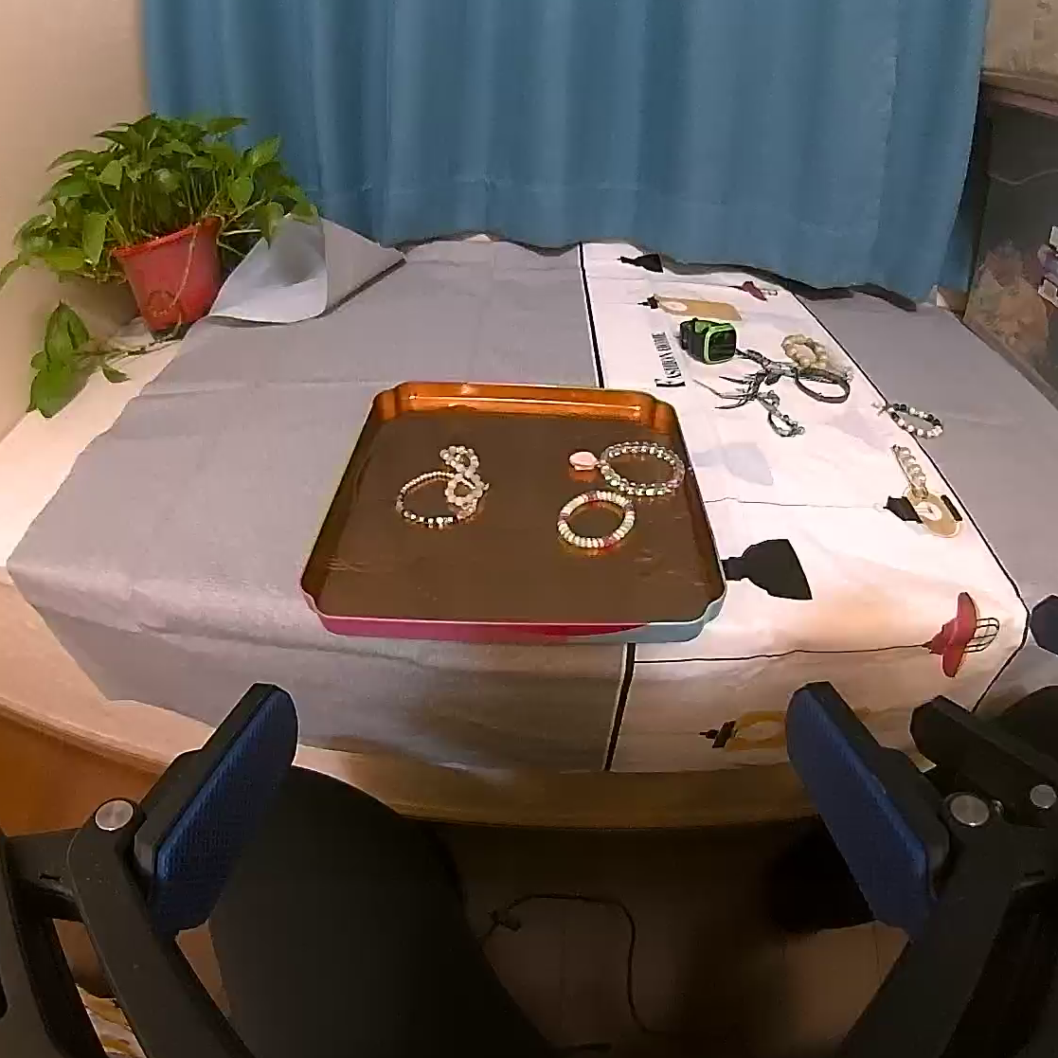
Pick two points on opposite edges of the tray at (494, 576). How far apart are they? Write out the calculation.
True size ≈ 25.7 cm
Edge pixels: (331, 507), (706, 521)
Apparent size = √((706 − 331)² + (521 − 507)²) = 375 px
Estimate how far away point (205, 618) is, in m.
0.339
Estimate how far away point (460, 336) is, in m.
0.606
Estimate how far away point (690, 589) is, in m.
0.348
